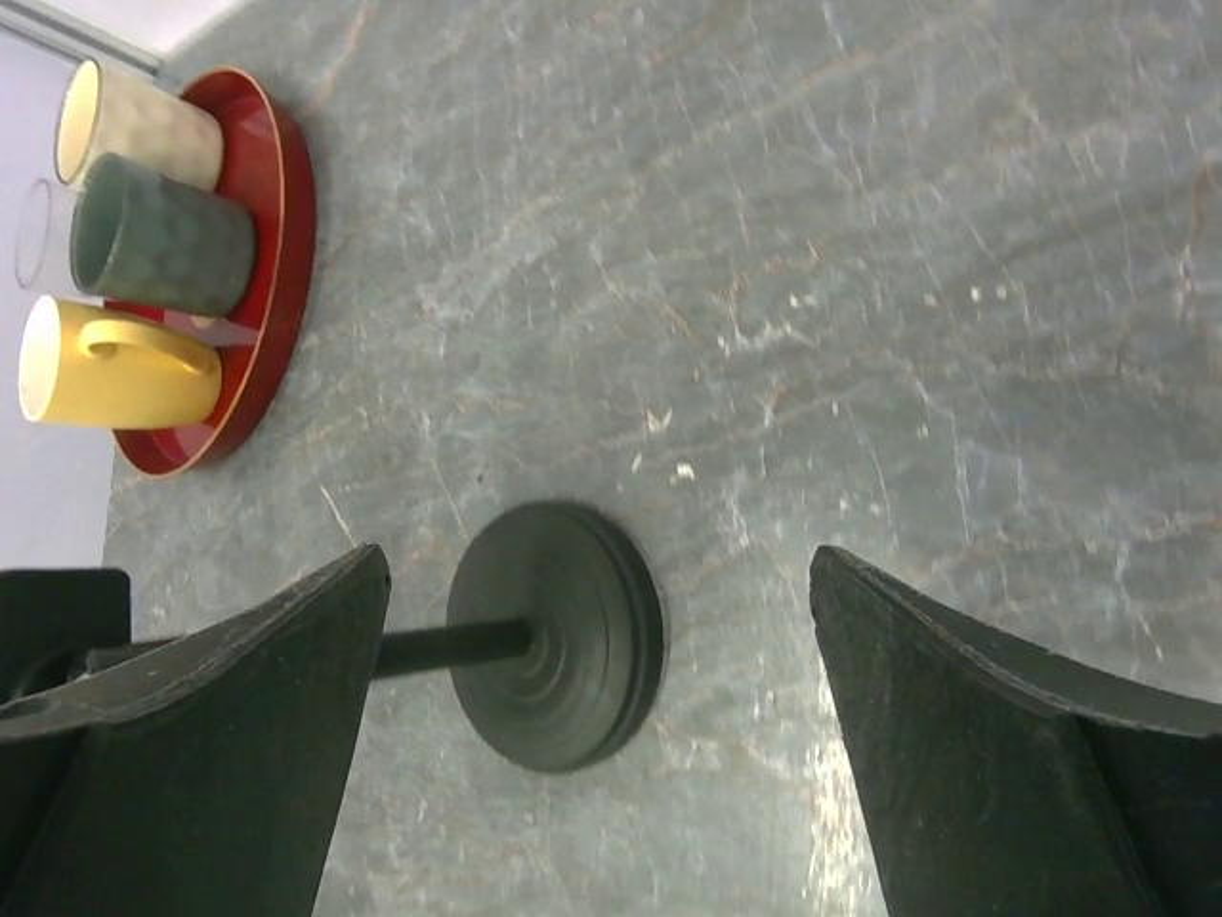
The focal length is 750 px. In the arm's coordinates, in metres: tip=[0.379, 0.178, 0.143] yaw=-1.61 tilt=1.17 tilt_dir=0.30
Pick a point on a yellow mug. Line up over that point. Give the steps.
Yellow mug: pixel (96, 367)
Going straight down, the gripper lands at: (839, 577)
Error right in the image ~ -0.426 m
Error up in the image ~ 0.135 m
Image right, in the arm's axes = (cos(yaw), sin(yaw)) = (cos(-1.61), sin(-1.61)) = (-0.039, -0.999)
Image up, in the arm's axes = (-sin(yaw), cos(yaw)) = (0.999, -0.039)
Move = error right * image right + error up * image up = -0.426 * (-0.039, -0.999) + 0.135 * (0.999, -0.039) = (0.151, 0.420) m
Target = tip + move = (0.379, 0.178) + (0.151, 0.420) = (0.530, 0.598) m
Length of the move = sqrt(0.151**2 + 0.420**2) = 0.446 m
Already lined up (within 0.02 m)? 0.446 >= 0.02, so no
